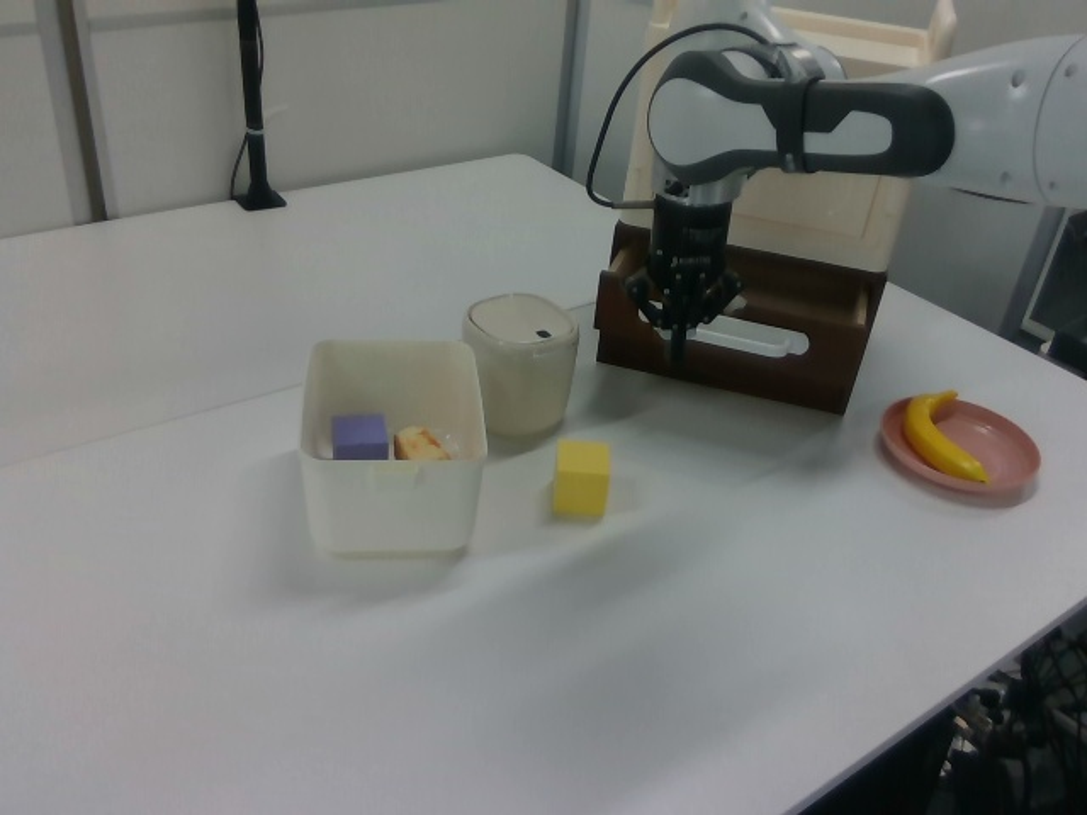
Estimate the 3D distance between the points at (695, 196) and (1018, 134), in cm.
33.3
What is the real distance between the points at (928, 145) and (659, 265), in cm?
36.0
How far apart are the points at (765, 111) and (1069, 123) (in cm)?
20.4
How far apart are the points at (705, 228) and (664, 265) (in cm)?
6.1
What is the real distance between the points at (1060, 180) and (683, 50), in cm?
35.7
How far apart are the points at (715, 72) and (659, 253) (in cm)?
24.8
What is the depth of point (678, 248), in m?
0.98
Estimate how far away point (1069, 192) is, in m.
0.66
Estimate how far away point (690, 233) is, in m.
0.97
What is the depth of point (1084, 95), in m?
0.62
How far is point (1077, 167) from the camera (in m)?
0.64
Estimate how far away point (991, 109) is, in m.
0.66
